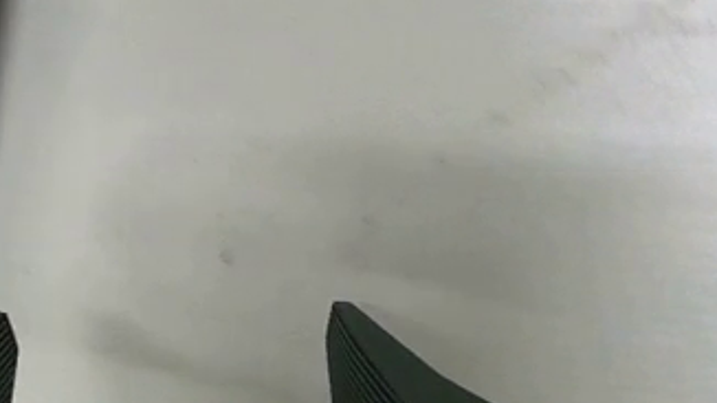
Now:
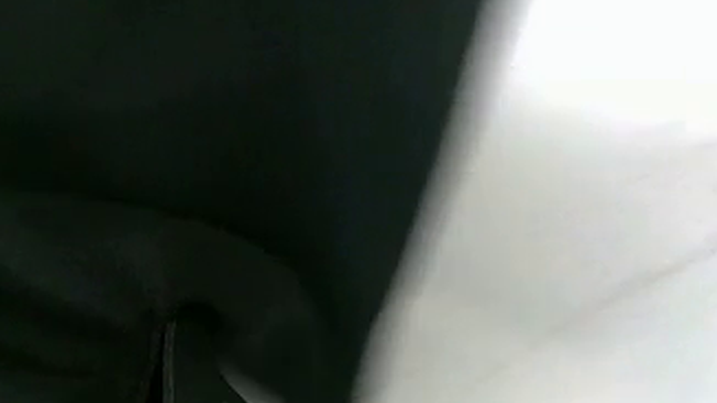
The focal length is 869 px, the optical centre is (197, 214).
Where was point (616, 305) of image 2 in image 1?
[541, 99]
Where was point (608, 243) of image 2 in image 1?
[531, 27]
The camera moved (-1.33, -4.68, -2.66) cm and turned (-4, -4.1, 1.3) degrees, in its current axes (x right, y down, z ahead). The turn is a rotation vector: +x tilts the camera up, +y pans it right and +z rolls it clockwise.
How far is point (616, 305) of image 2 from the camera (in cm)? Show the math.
In image 1: (541, 99)
Lens distortion: small
Corrected for the turn = (541, 99) rotated by (4, 4.1, -1.3) degrees = (616, 23)
Parallax in y = 23 - 305 = -282 px
Pixels from centre = 23 - 214 = -191 px
Depth = (focal length · move down - pixels from centre · move ahead) / parallax = (869 · (-4.68) - (-191) · (-2.66)) / (-282) = (-4066.92 - 508.06) / (-282) = -4574.98 / (-282) = 16.2 cm
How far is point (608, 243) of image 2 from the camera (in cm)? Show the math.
In image 1: (531, 27)
Lens distortion: small
Corrected for the turn = (531, 27) rotated by (4, 4.1, -1.3) degrees = (606, -53)
Parallax in y = -53 - 243 = -296 px
Pixels from centre = -53 - 214 = -267 px
Depth = (focal length · move down - pixels from centre · move ahead) / parallax = (869 · (-4.68) - (-267) · (-2.66)) / (-296) = (-4066.92 - 710.22) / (-296) = -4777.14 / (-296) = 16.1 cm
